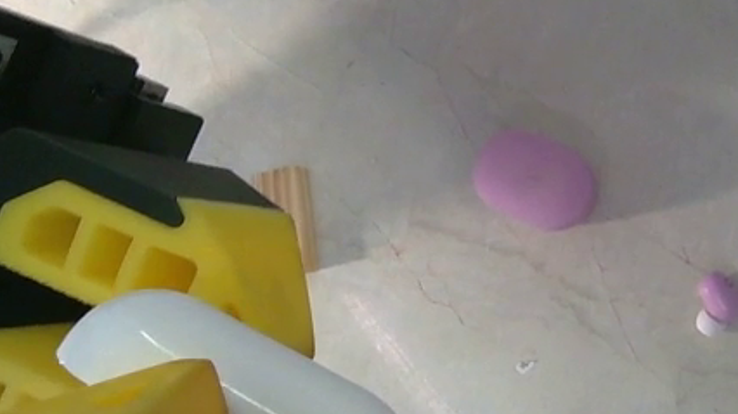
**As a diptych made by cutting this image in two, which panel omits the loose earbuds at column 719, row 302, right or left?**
Left.

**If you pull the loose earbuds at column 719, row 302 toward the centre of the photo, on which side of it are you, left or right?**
Left.

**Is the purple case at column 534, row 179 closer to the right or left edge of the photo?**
Right.

